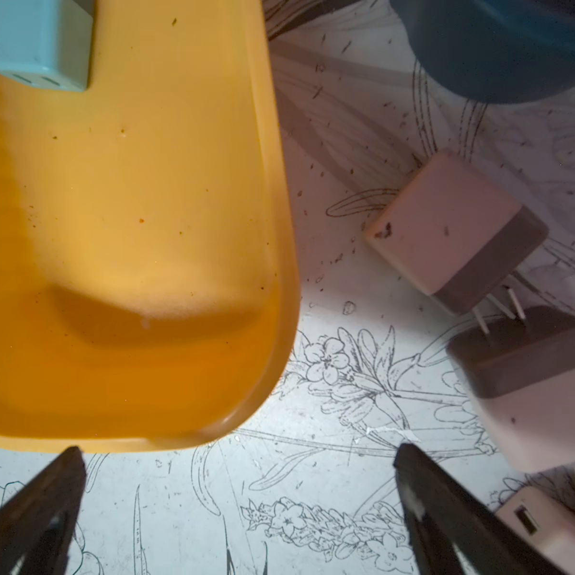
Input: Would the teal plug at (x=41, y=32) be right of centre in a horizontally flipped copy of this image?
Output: yes
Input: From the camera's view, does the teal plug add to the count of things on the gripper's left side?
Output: yes
